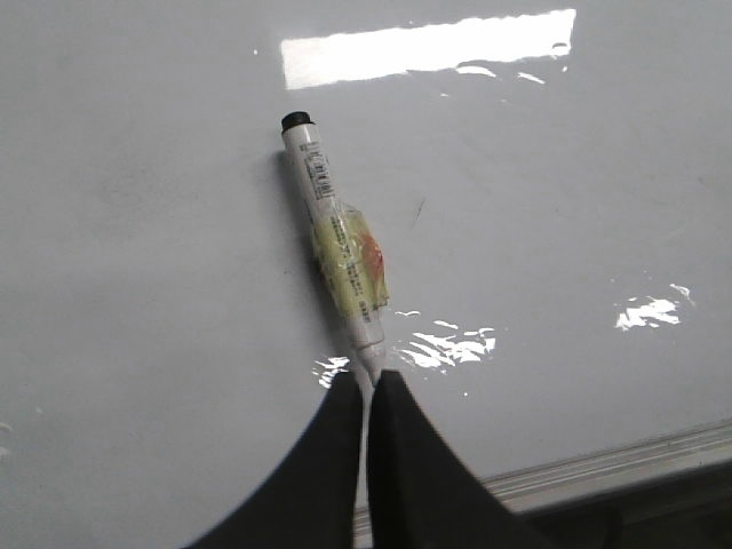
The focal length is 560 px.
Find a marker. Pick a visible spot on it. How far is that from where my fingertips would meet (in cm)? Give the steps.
Where the fingertips would meet: at (364, 412), depth ≈ 11.6 cm
Marker: at (344, 245), depth ≈ 24.0 cm
Ahead = object depth − fingertip depth = 24.0 − 11.6 = 12.4 cm
Right of the fingertips ≈ -0.9 cm
Down from the fingertips ≈ -3.6 cm
Straight-line distance = √(ahead² + right² + down²) = √(12.4² + (-0.9)² + (-3.6)²) = 12.9 cm
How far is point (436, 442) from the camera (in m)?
0.086
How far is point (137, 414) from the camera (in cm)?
23.9
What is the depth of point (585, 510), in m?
0.268
